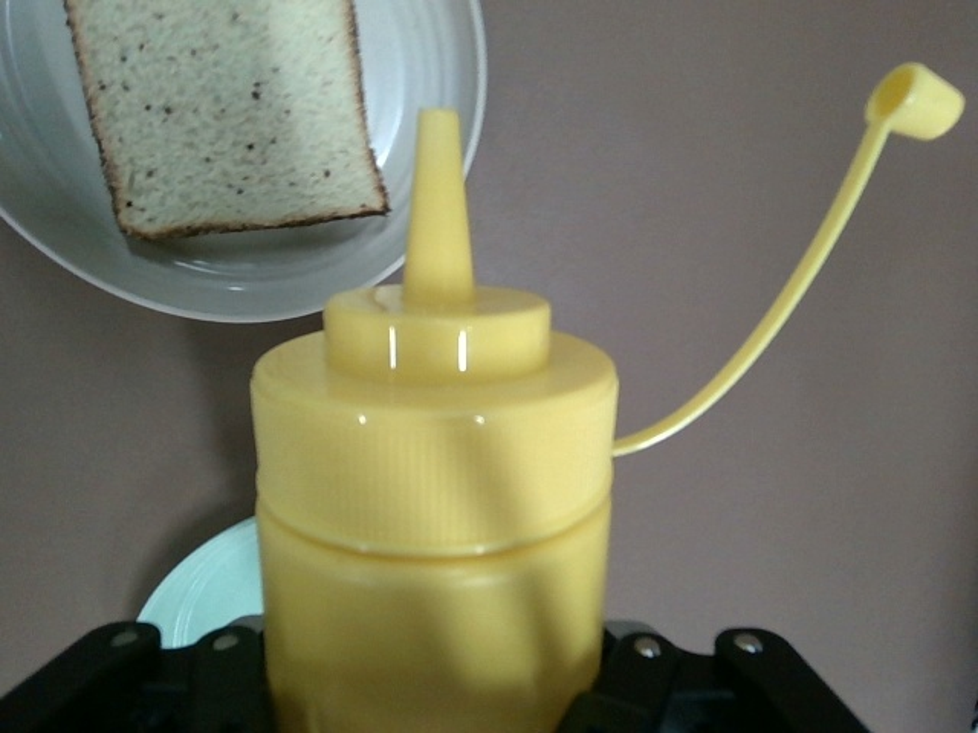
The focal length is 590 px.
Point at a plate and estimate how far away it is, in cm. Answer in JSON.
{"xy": [422, 46], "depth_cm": 24.4}
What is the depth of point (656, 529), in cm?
36.9
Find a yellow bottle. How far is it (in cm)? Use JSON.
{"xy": [433, 431], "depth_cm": 7.8}
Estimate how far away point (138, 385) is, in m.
0.265
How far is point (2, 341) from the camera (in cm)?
24.6
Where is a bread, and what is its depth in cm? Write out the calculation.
Position in the image: (229, 115)
Opposite edges: (91, 121), (360, 95)
Size in pixels = √((360 − 91)² + (121 − 95)²) = 270 px
Physical size ≈ 10.0 cm
Depth = focal length × physical size / size in pixels = 590 × 10.0 / 270 = 21.9 cm
